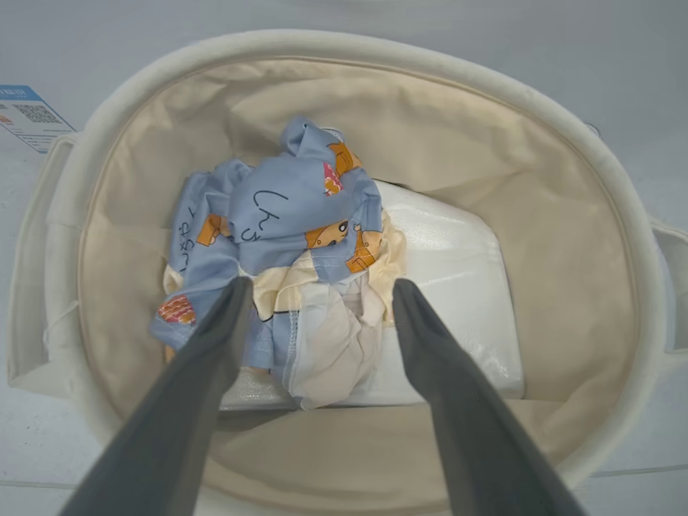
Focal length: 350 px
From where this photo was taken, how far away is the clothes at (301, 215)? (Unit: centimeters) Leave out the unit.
19
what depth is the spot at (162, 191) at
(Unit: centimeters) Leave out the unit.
21
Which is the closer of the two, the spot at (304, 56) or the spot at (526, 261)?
spot at (304, 56)
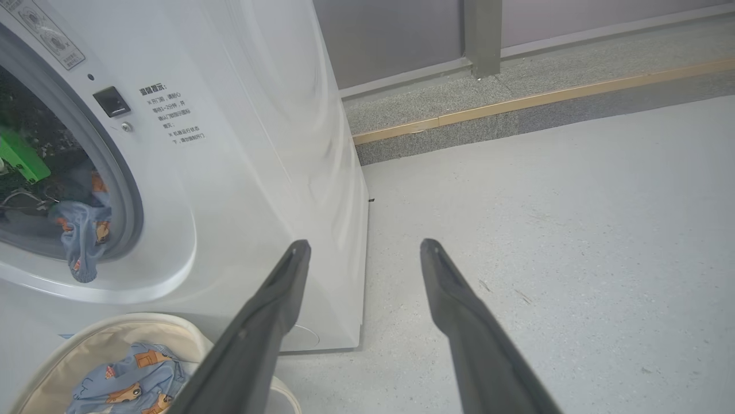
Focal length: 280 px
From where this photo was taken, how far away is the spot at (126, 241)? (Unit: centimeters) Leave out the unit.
35
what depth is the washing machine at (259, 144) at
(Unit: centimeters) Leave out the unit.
26
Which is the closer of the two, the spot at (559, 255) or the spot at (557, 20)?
spot at (559, 255)
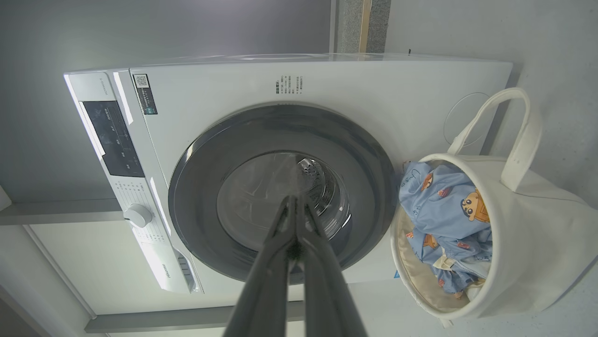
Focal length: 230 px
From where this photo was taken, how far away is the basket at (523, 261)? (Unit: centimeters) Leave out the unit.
31
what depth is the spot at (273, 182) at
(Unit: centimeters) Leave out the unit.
53
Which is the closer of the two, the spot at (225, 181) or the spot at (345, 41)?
spot at (225, 181)
